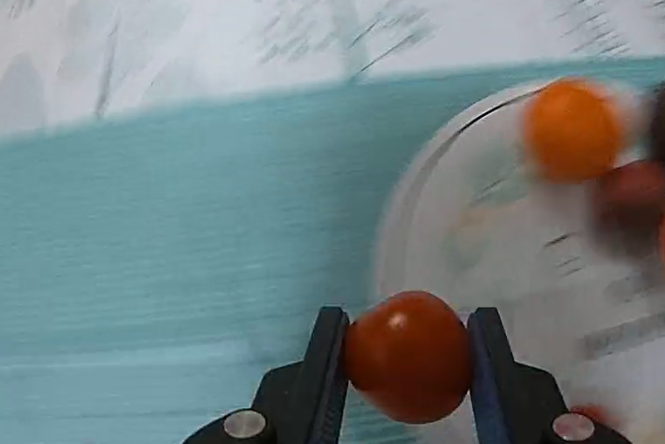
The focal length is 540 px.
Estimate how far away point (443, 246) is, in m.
0.21
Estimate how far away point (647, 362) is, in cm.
19.5
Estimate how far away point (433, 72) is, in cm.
24.5
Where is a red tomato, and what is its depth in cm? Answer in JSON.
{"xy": [409, 348], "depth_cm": 10.3}
